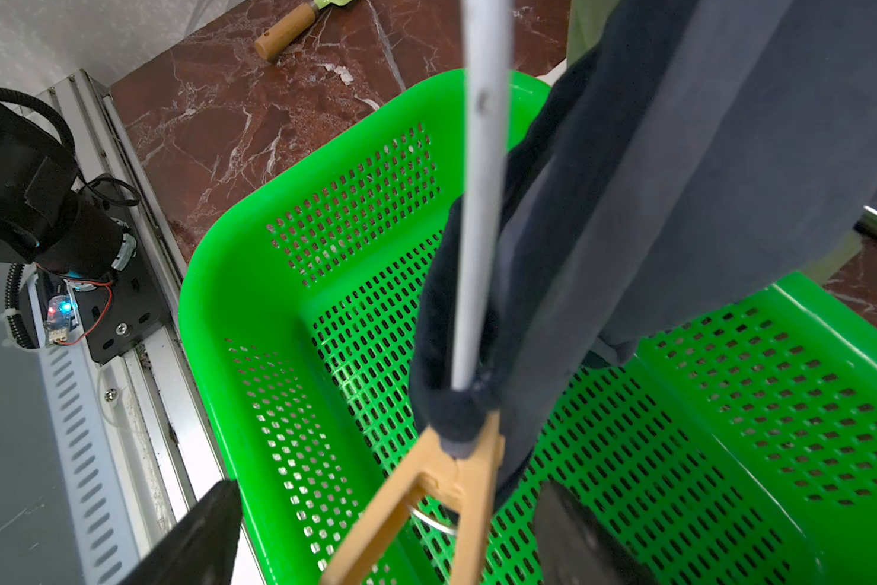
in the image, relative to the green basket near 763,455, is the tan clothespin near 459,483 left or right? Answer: left
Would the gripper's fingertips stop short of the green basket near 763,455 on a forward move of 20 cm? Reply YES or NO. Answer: NO
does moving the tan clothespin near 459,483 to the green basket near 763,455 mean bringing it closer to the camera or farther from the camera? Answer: farther
